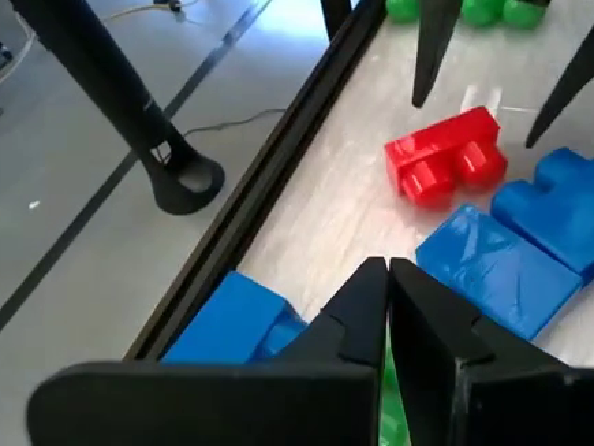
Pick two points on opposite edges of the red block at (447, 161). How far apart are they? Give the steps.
Actual size ~ 6.3 cm
Endpoints: (392, 184), (494, 143)
Size in pixels = sqrt((494 - 392)**2 + (184 - 143)**2) = 110 px
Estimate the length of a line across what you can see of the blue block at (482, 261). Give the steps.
Actual size ~ 6.2 cm
Endpoints: (436, 230), (556, 311)
Size in pixels = sqrt((556 - 436)**2 + (311 - 230)**2) = 145 px
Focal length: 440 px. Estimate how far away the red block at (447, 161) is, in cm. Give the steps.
Distance from the camera = focal length * actual size / size in pixels = 440 * 6.3 / 110 = 25.2 cm
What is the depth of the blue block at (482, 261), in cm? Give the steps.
Distance from the camera = focal length * actual size / size in pixels = 440 * 6.2 / 145 = 18.8 cm
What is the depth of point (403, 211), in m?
0.26
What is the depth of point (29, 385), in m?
1.24
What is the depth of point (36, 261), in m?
1.52
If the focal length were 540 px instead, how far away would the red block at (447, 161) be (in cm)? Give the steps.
Distance from the camera = focal length * actual size / size in pixels = 540 * 6.3 / 110 = 30.9 cm
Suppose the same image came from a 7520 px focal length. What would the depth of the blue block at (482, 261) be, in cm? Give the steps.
Distance from the camera = focal length * actual size / size in pixels = 7520 * 6.2 / 145 = 321.5 cm
